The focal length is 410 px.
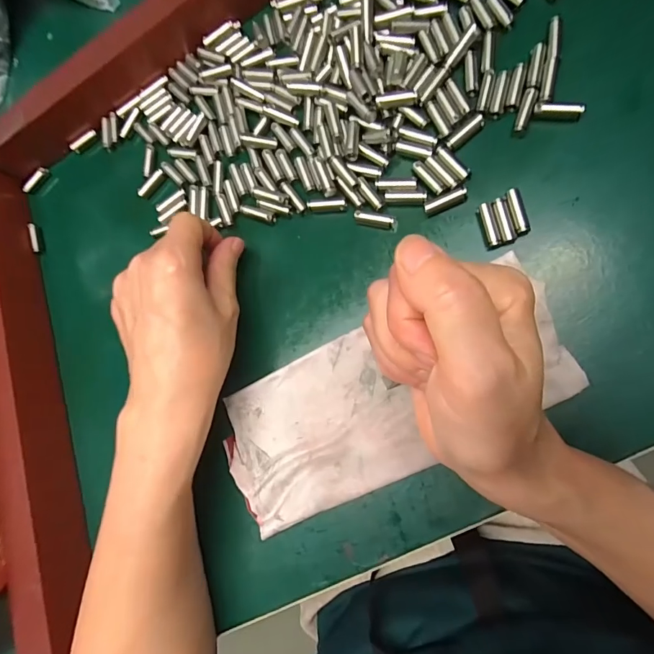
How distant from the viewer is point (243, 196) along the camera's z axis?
276mm

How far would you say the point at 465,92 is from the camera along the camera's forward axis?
24.0 cm

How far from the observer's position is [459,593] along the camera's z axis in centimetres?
30.2

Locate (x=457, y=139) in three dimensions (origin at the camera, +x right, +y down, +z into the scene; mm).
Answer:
(76, -110, 237)

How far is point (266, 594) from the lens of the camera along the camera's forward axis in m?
0.239

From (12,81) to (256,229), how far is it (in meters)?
0.297

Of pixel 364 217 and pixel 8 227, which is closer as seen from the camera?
pixel 364 217

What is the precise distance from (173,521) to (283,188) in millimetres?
205

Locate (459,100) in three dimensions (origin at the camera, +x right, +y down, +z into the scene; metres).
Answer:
(0.078, -0.134, 0.239)

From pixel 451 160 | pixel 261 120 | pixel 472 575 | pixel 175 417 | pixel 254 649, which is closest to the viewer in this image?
pixel 175 417

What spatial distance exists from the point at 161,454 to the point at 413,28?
28.9 cm

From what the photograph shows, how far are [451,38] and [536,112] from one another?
71 mm

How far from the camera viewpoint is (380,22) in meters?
0.254

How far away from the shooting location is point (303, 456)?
240mm

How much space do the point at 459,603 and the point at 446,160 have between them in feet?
1.005

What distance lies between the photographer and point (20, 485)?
0.253 metres

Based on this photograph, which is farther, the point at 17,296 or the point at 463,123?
the point at 17,296

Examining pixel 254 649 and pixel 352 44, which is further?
pixel 254 649

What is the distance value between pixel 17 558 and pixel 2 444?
0.229 feet

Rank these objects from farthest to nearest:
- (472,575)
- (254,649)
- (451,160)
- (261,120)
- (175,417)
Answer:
1. (254,649)
2. (472,575)
3. (261,120)
4. (451,160)
5. (175,417)

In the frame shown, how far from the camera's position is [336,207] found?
254 millimetres

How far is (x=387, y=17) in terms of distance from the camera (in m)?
0.253

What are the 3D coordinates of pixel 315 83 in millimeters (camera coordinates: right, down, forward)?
(-7, -157, 261)
